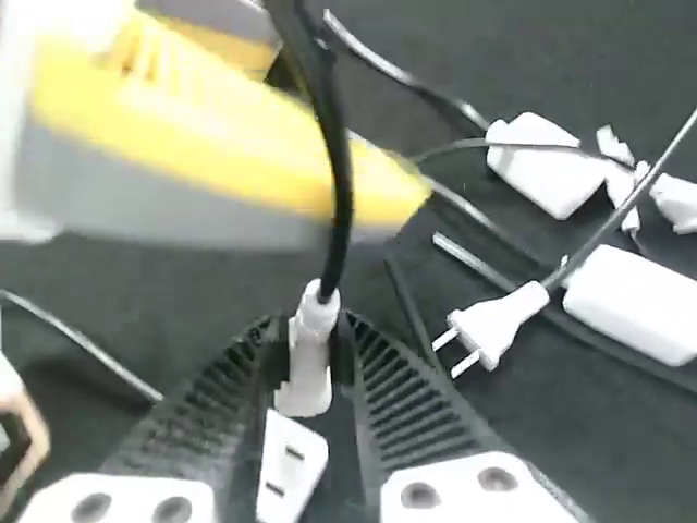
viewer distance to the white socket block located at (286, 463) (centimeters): 17.3
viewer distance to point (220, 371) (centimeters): 10.2
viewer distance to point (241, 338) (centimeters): 11.3
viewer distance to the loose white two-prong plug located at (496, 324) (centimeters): 19.7
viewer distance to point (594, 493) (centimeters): 17.3
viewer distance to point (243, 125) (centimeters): 6.6
